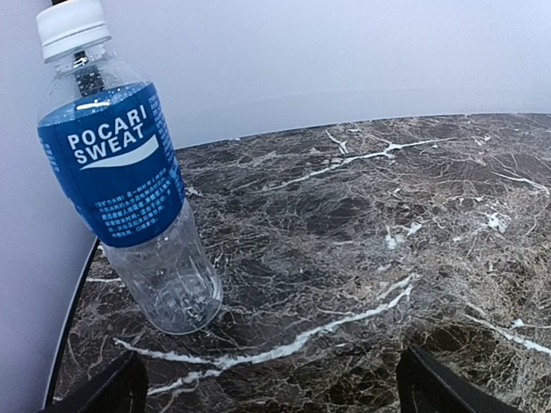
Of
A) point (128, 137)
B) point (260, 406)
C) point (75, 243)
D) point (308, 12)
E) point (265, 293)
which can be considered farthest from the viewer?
point (308, 12)

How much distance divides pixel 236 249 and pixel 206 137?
25.6 centimetres

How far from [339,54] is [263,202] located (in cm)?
26.0

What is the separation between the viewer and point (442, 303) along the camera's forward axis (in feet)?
0.62

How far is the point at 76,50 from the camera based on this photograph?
9.3 cm

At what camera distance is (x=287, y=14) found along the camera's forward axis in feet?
1.16

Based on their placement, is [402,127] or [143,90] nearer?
[143,90]

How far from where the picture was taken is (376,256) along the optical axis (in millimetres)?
231

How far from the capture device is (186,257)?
0.541ft

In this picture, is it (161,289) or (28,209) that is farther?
(28,209)

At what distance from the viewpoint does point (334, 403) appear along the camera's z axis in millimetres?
147

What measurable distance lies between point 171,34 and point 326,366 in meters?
0.42

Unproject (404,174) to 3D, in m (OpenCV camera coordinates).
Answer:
(0.143, -0.036, 0.313)

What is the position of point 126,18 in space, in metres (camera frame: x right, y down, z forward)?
(-0.203, -0.260, 0.323)

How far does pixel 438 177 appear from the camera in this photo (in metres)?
0.30

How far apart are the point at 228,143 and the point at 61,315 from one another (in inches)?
11.94

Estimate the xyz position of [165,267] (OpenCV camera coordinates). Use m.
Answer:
(-0.059, 0.033, 0.154)

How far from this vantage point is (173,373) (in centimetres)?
17.1

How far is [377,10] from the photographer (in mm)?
357

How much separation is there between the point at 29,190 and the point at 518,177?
1.778ft

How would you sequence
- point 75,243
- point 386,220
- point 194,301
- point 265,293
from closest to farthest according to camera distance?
point 194,301 → point 265,293 → point 386,220 → point 75,243

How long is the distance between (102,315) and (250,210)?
169mm

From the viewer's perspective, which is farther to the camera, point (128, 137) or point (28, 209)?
point (28, 209)
